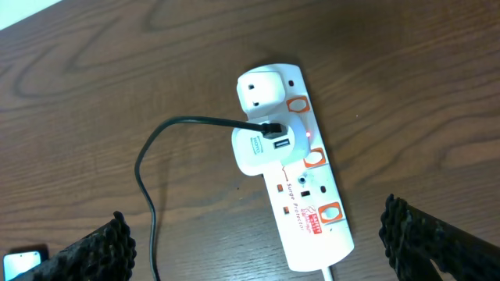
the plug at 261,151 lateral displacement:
Right by 1.1 centimetres.
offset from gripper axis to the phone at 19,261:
Left by 32.1 centimetres, down by 23.2 centimetres.
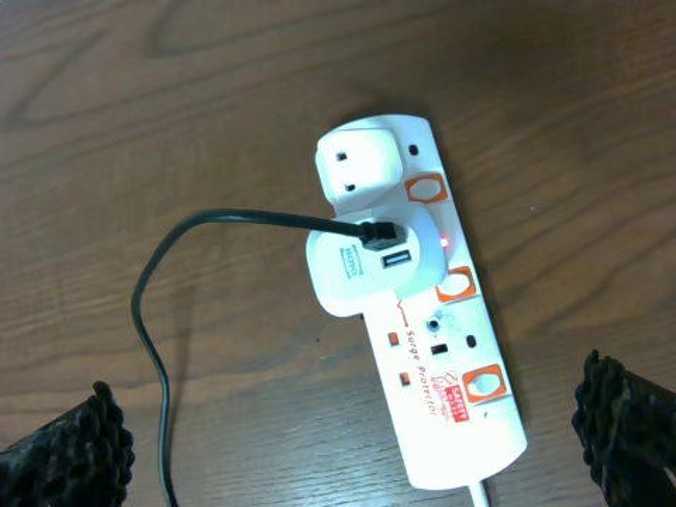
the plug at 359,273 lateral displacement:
Right by 1.2 centimetres.
